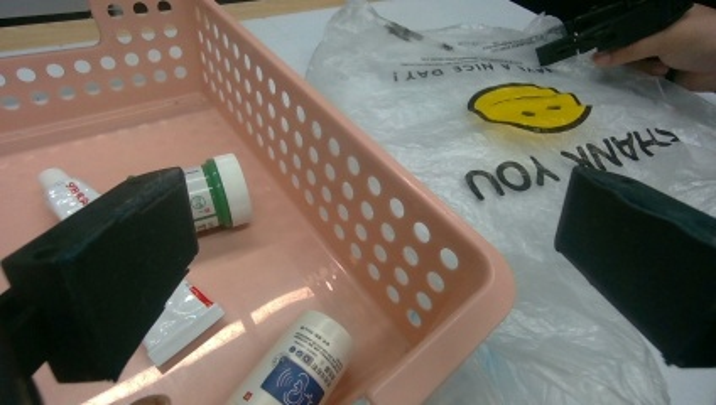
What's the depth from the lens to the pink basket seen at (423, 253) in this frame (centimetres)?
Somewhere near 15.0 centimetres.
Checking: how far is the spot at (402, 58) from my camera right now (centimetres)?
Looks like 39.3 centimetres.
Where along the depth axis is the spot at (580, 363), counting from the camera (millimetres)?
The spot at (580, 363) sits about 190 millimetres away.
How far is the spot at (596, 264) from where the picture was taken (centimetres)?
Approximately 7.5 centimetres.
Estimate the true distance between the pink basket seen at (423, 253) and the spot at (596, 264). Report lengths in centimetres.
approx 7.8 centimetres
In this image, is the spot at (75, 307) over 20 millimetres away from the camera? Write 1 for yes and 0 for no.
1
